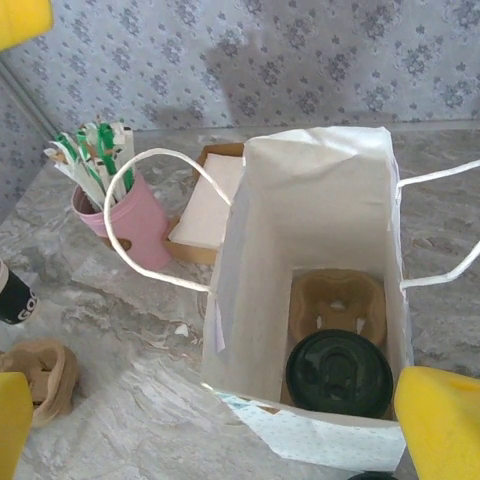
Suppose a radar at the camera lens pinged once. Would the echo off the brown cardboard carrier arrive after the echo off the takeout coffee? yes
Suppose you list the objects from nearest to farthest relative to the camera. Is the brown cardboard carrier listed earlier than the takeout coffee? no
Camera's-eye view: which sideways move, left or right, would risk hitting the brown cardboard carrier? right
